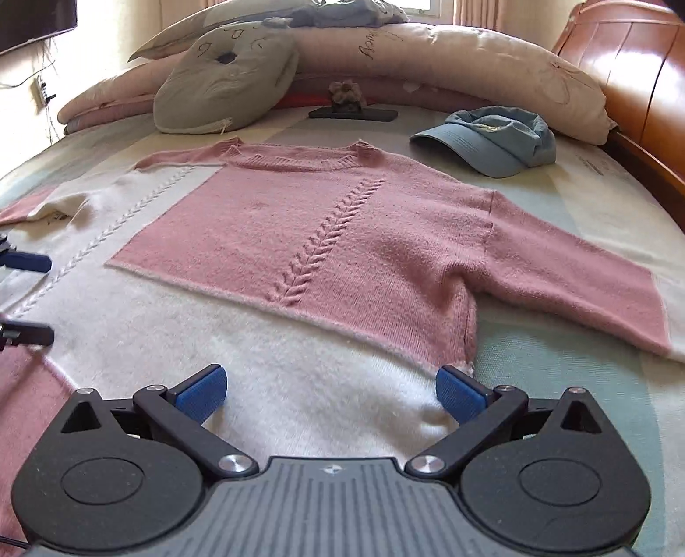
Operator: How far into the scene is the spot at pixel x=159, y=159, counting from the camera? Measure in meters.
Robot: 0.412 meters
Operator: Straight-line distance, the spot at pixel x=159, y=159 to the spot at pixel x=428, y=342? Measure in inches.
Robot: 18.0 inches
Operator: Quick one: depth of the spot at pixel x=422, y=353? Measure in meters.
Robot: 0.156 meters
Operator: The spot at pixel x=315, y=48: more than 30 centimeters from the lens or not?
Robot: Yep
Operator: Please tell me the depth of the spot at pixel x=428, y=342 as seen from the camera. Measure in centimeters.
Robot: 16.1 centimeters
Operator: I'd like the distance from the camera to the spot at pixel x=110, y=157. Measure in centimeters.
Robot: 49.8 centimeters
